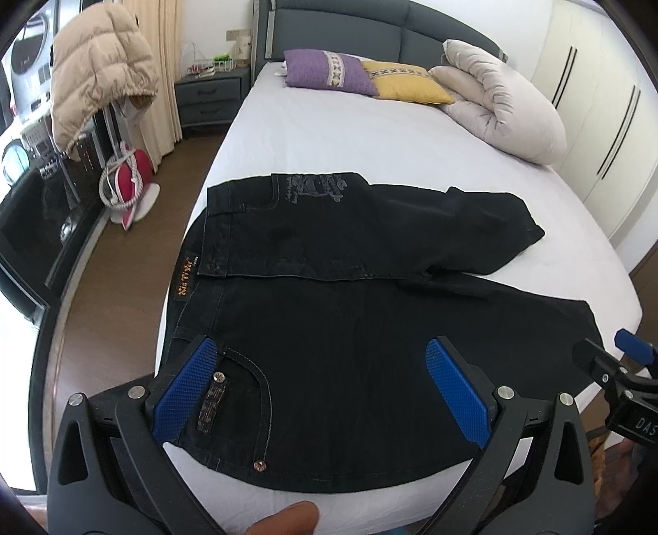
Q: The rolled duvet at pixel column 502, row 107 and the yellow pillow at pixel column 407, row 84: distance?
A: 0.482 m
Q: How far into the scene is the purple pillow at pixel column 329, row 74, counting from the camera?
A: 0.899 m
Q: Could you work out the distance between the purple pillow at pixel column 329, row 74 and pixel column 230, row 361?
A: 1.171 m
